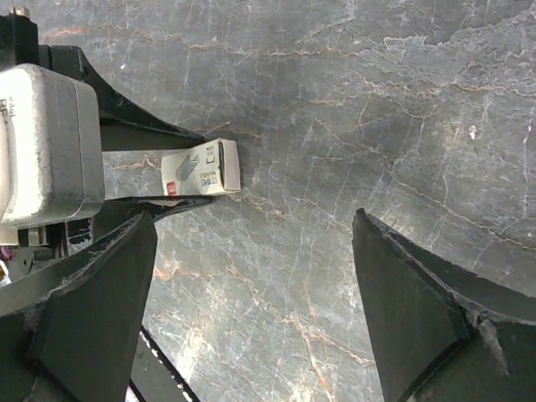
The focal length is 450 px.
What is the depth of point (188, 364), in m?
0.296
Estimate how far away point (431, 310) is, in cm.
8.2
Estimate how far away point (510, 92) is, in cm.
17.2
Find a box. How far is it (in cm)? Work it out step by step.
Location: (200, 171)
Endpoints: (198, 146), (202, 194)
Span in the image = √((202 − 198)² + (194 − 146)²) = 48 px
True span ≈ 2.9 cm
Depth = focal length × true span ÷ span in the image = 450 × 2.9 ÷ 48 = 27.2 cm
